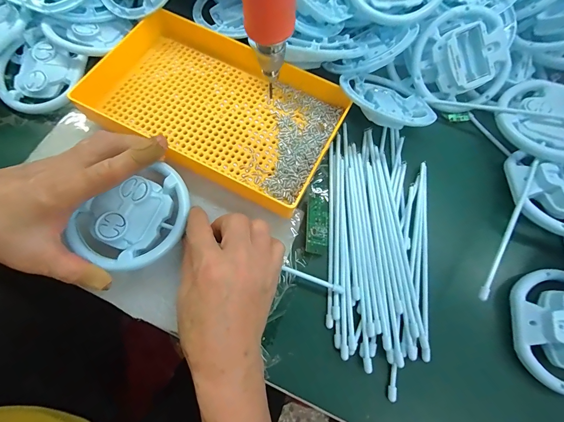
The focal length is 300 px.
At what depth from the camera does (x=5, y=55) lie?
33.5cm

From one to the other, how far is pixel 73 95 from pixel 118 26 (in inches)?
4.58

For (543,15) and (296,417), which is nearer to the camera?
(543,15)

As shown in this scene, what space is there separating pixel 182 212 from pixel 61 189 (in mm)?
87

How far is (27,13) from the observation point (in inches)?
12.91

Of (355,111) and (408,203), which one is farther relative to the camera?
(355,111)

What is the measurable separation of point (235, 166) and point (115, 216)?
4.56 inches

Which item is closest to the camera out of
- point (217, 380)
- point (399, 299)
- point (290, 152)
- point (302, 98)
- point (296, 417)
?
point (217, 380)

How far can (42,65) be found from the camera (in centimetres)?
33.3

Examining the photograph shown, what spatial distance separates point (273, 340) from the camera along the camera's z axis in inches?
10.49

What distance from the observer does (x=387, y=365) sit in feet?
0.86

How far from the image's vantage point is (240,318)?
21.9 cm

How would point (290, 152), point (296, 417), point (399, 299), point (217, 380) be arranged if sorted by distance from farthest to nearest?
1. point (296, 417)
2. point (290, 152)
3. point (399, 299)
4. point (217, 380)

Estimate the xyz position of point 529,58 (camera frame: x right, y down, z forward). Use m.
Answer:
(0.288, -0.178, 0.351)

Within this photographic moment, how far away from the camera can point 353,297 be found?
0.892 feet

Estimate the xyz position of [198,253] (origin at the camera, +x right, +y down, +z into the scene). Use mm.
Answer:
(-62, 32, 224)

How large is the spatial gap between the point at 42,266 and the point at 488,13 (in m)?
0.48

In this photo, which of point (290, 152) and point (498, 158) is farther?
point (498, 158)

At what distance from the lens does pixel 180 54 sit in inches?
13.77

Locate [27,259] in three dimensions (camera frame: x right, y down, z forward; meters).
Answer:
(-0.180, 0.035, 0.213)

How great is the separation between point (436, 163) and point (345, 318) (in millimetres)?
228

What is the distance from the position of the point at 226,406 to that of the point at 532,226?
341mm

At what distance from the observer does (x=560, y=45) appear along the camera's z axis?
315mm
